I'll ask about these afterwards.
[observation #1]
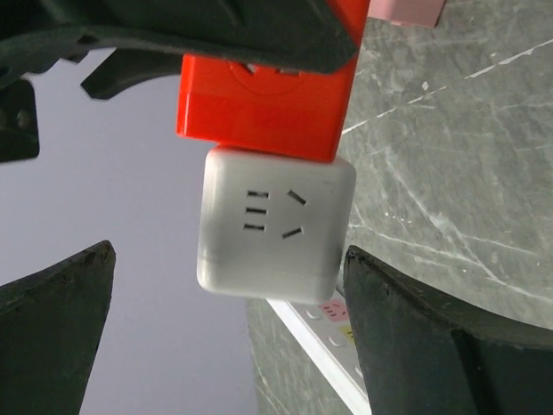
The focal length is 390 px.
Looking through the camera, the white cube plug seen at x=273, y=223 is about 14 centimeters away.
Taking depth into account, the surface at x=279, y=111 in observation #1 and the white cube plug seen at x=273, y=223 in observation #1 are 4 centimeters apart.
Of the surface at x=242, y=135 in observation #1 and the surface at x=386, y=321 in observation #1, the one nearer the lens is the surface at x=386, y=321 in observation #1.
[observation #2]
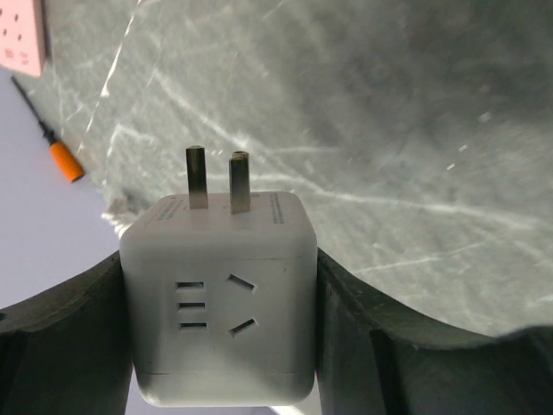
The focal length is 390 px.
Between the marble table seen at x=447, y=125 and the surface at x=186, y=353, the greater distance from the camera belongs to the marble table seen at x=447, y=125.
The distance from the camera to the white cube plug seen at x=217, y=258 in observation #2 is 10 centimeters.
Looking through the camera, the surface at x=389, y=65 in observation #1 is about 39 centimeters away.
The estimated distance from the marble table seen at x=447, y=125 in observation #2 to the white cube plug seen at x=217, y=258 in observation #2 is 11 centimeters.
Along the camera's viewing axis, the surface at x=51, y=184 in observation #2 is 58 centimeters out.
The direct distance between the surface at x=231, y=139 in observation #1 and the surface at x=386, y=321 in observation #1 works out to 8 centimeters.
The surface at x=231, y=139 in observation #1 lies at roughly 13 centimeters from the camera.
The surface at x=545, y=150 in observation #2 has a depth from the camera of 14 centimeters.
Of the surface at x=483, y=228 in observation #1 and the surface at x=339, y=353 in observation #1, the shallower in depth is the surface at x=483, y=228 in observation #1.
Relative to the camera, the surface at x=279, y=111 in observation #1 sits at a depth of 13 centimeters.
